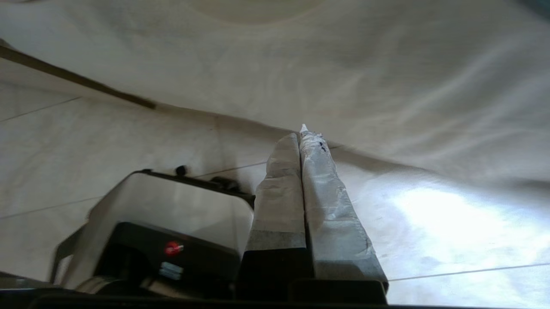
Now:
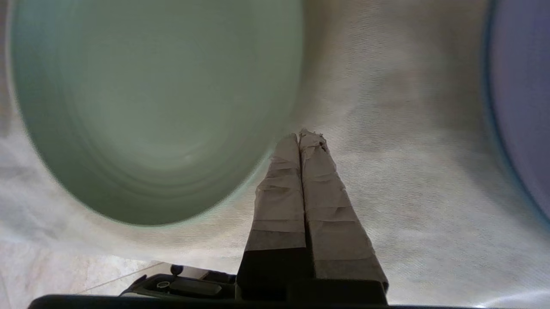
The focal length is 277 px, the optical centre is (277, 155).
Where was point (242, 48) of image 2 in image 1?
out of view
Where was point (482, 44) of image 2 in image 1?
out of view
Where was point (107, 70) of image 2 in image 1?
out of view
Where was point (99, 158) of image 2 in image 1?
out of view
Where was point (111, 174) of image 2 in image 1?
out of view
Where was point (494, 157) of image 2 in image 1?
out of view
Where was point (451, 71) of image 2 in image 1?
out of view
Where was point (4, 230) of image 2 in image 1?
[104, 13]
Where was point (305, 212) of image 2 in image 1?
on the gripper
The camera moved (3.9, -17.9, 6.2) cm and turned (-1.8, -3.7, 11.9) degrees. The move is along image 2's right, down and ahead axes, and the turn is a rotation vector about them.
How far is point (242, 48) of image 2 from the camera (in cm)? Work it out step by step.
Same point in image 1: out of view, so can't triangulate
Depth by eye ≈ 14.6 cm
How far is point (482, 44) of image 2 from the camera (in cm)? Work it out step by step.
Same point in image 1: out of view, so can't triangulate
Depth by eye ≈ 10.8 cm
